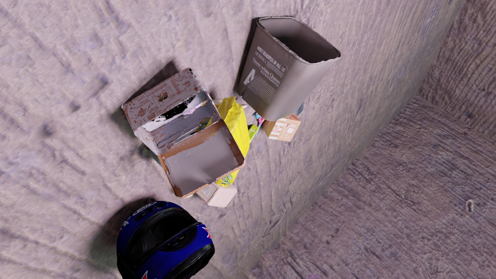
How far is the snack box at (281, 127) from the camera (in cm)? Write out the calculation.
Edges: (262, 124), (299, 124)
Physical span: about 13.4 cm
Span in pixels = 299 - 262 = 37 px
Focal length: about 360 px
Depth = focal length * physical span / span in pixels = 360 * 13.4 / 37 = 130.4 cm
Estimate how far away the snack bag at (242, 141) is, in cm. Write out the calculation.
Edges: (231, 96), (227, 187)
Physical span: about 24.6 cm
Span in pixels = sqrt((231 - 227)^2 + (187 - 96)^2) = 91 px
Depth = focal length * physical span / span in pixels = 360 * 24.6 / 91 = 97.3 cm
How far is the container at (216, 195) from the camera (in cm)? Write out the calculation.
Edges: (196, 192), (233, 196)
Physical span: about 13.3 cm
Span in pixels = sqrt((233 - 196)^2 + (196 - 192)^2) = 37 px
Depth = focal length * physical span / span in pixels = 360 * 13.3 / 37 = 129.4 cm
